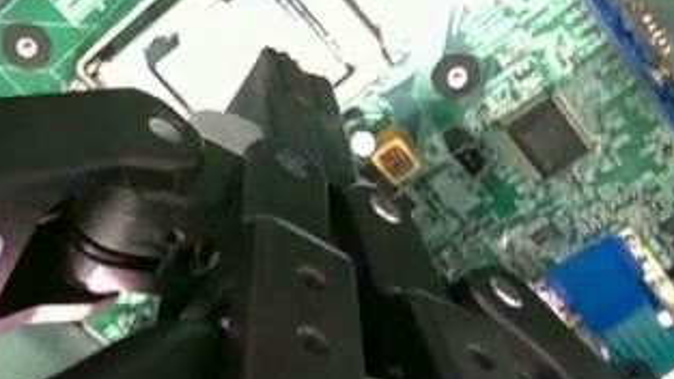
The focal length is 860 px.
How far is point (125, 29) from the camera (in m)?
0.207
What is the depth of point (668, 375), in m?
0.219
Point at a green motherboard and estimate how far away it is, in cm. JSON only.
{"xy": [502, 113], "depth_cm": 21.9}
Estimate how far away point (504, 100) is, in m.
0.217
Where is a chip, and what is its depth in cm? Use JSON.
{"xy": [545, 134], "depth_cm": 22.0}
